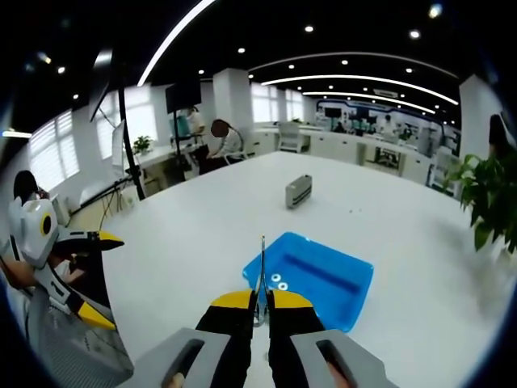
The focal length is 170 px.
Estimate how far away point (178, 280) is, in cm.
27.3
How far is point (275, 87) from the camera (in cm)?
516.5
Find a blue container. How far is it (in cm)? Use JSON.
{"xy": [331, 278], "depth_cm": 25.9}
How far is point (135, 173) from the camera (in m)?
0.70
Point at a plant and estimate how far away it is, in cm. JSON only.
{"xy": [140, 145], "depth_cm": 233.3}
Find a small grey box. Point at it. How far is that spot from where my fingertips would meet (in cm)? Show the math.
Where the fingertips would meet: pixel (265, 285), depth ≈ 12.5 cm
Small grey box: pixel (299, 190), depth ≈ 46.8 cm
Ahead = object depth − fingertip depth = 46.8 − 12.5 = 34.3 cm
Right of the fingertips ≈ 10.4 cm
Down from the fingertips ≈ -10.8 cm
Distance = √(ahead² + right² + down²) = √(34.3² + 10.4² + (-10.8)²) = 37.4 cm
